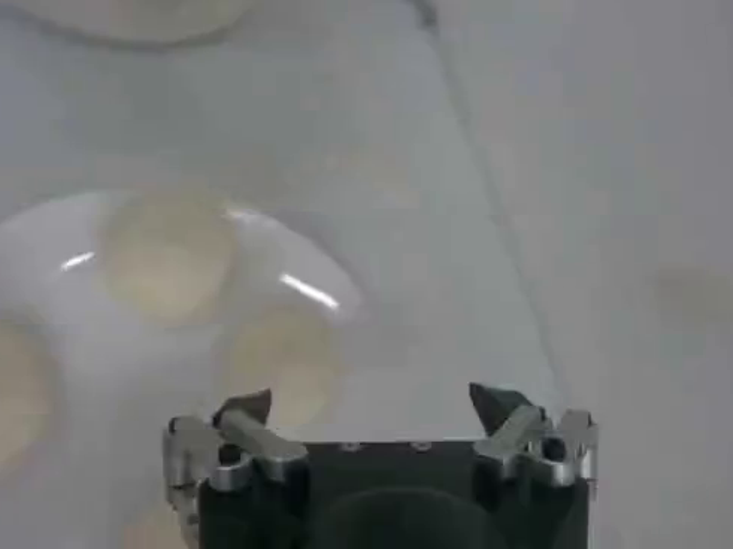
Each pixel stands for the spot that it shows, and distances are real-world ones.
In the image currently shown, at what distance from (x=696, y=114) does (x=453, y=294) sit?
22.9 centimetres

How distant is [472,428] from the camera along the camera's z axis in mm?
417

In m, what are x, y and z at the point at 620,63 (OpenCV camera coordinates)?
(0.199, -0.166, 0.388)

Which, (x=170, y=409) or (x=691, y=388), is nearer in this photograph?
(x=170, y=409)

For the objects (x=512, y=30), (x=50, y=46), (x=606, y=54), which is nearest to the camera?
(x=50, y=46)

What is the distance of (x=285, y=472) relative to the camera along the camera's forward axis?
120 millimetres

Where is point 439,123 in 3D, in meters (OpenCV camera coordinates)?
(0.078, -0.163, 0.529)

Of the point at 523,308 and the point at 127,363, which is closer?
the point at 127,363

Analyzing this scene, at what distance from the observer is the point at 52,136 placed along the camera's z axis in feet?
1.066

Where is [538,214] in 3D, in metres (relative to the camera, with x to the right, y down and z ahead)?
(0.162, -0.057, 0.468)

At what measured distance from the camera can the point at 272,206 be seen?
1.288ft

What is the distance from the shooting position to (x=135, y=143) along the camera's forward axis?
352mm

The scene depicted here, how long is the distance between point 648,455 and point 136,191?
1.504ft

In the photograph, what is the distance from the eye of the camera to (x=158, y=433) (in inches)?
11.57

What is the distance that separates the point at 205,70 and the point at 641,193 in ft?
1.205

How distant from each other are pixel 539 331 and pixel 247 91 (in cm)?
35.4

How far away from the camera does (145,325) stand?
30.9 cm

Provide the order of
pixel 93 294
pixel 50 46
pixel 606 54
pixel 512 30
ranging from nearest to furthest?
pixel 93 294
pixel 50 46
pixel 606 54
pixel 512 30

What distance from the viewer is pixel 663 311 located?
1.267ft

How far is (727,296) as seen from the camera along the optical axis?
34.9cm

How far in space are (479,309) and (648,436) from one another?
17.4cm

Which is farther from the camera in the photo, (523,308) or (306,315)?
(523,308)

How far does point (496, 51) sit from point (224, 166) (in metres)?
0.290
